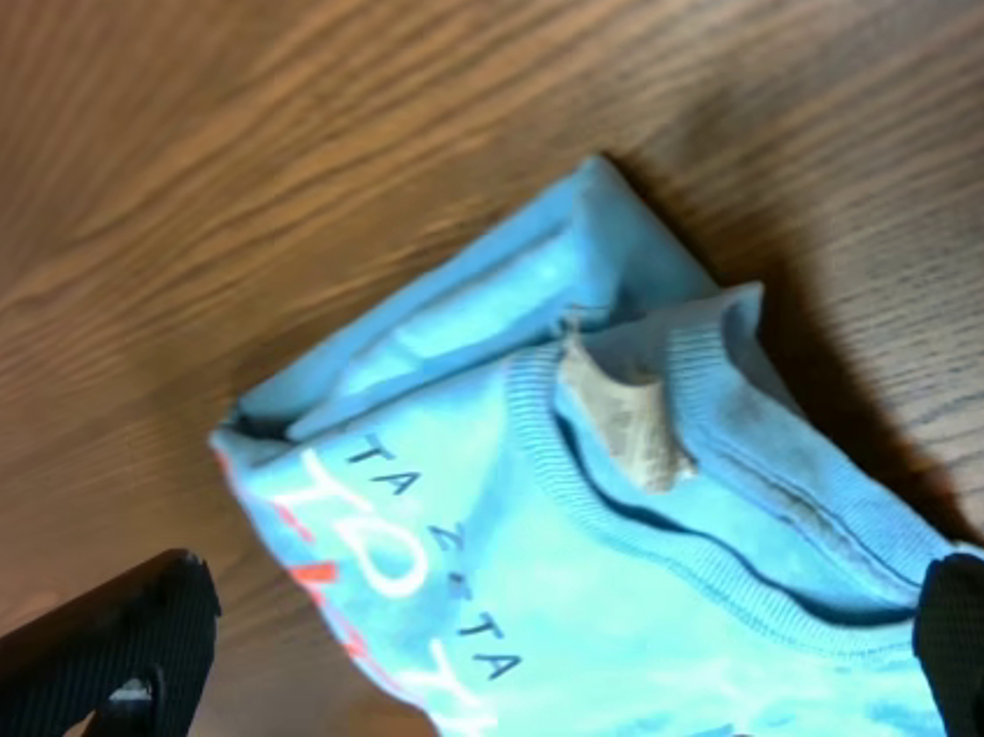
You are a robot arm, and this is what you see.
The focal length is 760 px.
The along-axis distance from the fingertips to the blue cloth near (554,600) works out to 4.0 inches.
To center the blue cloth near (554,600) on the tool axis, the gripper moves 0.1 inches to the left and 4.1 inches down.
